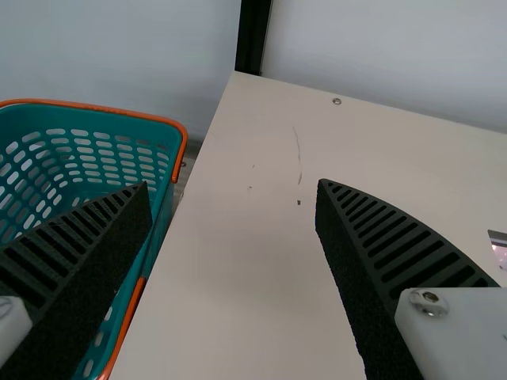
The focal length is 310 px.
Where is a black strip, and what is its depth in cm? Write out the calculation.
Position in the image: (254, 16)
Opposite edges: (238, 34), (265, 37)
Apparent span = √((265 − 238)² + (37 − 34)²) = 27 px
Actual span ≈ 3.9 cm
Distance = focal length × actual span / apparent span = 310 × 3.9 / 27 = 44.8 cm
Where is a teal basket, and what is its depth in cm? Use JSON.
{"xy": [69, 153], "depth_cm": 51.6}
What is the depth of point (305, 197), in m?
0.362
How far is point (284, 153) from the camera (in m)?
0.399
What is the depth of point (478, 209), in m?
0.391
